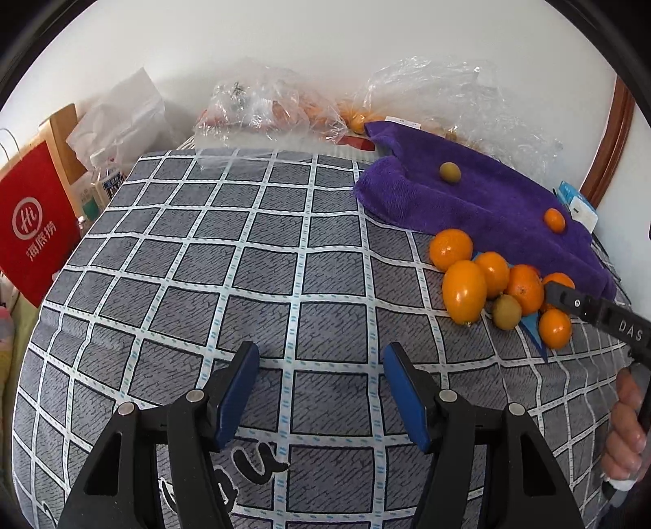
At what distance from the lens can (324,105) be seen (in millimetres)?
266

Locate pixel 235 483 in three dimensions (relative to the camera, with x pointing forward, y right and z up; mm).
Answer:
(76, -36, -84)

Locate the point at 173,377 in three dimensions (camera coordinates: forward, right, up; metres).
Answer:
(0.101, -0.073, -0.047)

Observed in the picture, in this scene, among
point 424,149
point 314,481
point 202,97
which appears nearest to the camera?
point 314,481

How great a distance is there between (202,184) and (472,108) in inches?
18.21

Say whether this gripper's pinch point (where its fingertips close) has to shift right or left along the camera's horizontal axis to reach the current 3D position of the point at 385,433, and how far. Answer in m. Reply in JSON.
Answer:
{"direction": "right", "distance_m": 0.029}

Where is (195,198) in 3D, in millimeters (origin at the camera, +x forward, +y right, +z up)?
(191, -111, 74)

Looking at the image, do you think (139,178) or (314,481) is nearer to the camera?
(314,481)

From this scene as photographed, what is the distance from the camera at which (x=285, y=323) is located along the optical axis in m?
0.132

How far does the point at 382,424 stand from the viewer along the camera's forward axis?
100 millimetres

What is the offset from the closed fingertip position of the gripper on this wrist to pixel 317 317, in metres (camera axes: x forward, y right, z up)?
(0.004, -0.002, 0.016)

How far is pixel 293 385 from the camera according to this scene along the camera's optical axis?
0.361 feet

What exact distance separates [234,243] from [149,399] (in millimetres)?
112

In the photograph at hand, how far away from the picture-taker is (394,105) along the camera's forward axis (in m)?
0.324

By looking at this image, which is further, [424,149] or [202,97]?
[202,97]

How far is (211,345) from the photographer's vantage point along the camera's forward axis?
0.117 m

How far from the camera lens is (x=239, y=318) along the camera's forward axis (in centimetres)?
13.0

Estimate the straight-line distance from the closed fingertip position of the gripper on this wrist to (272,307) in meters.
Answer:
0.035

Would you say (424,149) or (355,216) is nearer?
(355,216)

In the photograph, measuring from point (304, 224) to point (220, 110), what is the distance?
7.88 inches

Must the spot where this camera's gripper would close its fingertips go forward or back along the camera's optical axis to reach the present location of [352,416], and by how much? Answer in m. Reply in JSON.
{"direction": "back", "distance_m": 0.028}

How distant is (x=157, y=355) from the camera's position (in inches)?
4.15

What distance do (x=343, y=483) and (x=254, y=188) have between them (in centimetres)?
22.0

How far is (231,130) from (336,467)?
0.316 meters

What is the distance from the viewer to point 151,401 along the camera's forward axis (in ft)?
0.295

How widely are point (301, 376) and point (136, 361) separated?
0.088m

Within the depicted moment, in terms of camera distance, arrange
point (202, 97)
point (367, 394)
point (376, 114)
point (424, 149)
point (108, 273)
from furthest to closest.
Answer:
point (202, 97) → point (376, 114) → point (424, 149) → point (108, 273) → point (367, 394)
